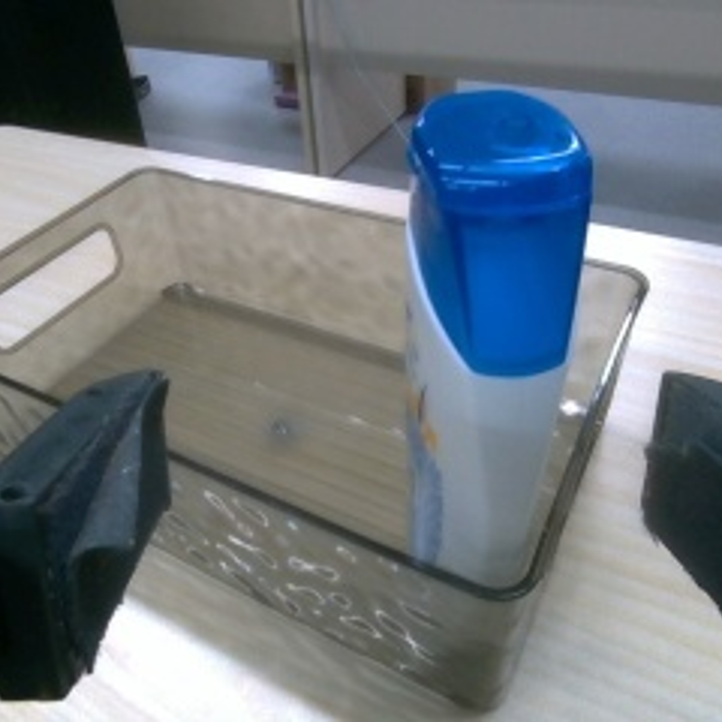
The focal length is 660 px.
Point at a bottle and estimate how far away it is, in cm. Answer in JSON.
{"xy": [497, 157], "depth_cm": 11.8}
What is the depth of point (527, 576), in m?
0.160
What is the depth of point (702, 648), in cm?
22.0
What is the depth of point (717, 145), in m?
1.852
